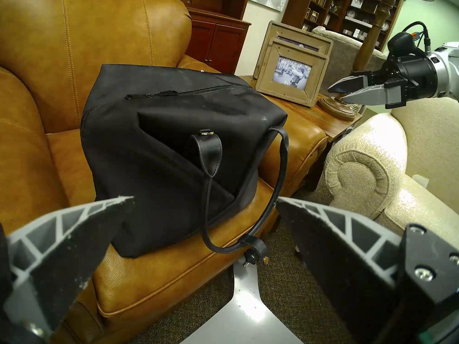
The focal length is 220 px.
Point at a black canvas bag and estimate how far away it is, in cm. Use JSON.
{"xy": [176, 139], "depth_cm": 30.1}
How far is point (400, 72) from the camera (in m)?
0.29
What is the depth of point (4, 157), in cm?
31.1
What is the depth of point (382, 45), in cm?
348.3
